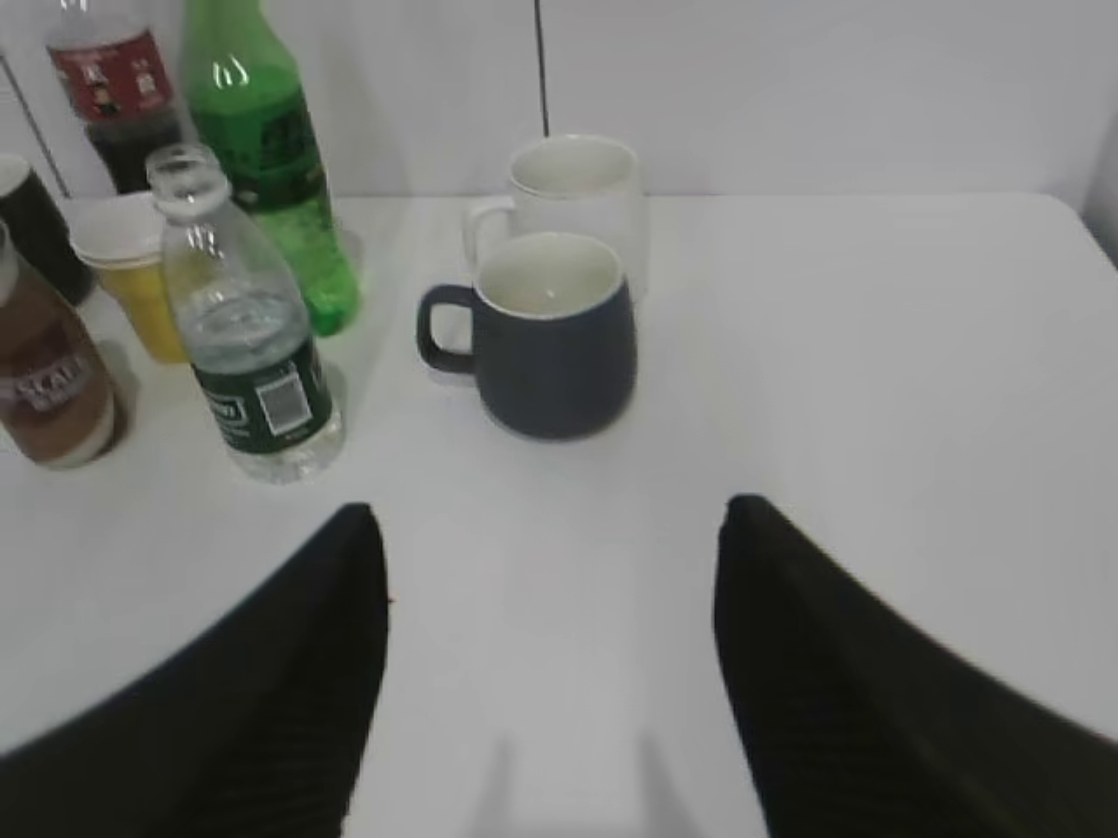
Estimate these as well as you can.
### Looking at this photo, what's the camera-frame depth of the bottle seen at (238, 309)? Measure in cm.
37.8 centimetres

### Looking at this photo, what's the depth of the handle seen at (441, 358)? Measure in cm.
47.6 centimetres

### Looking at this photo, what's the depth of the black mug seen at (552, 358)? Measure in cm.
41.3 centimetres

